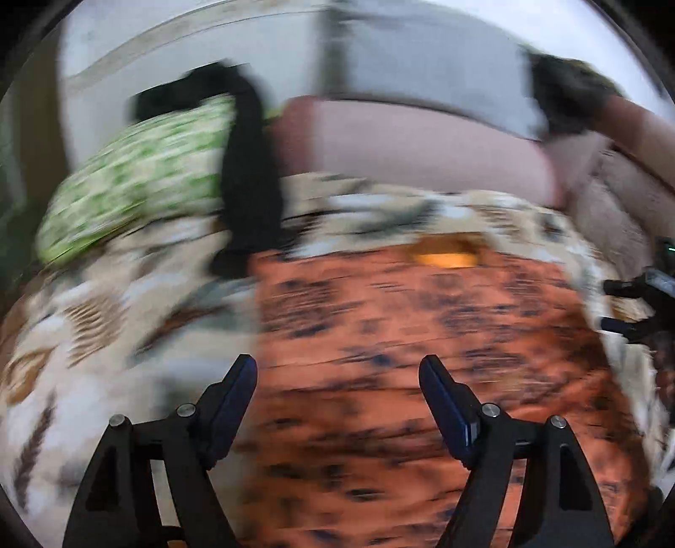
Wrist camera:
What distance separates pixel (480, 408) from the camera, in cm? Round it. 7cm.
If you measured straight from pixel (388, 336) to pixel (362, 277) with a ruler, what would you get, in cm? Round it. 8cm.
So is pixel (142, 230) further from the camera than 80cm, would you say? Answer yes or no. No.
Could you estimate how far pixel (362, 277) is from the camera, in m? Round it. 0.29m.
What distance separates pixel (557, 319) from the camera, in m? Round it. 0.27m.
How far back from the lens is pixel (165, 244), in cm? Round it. 35cm.
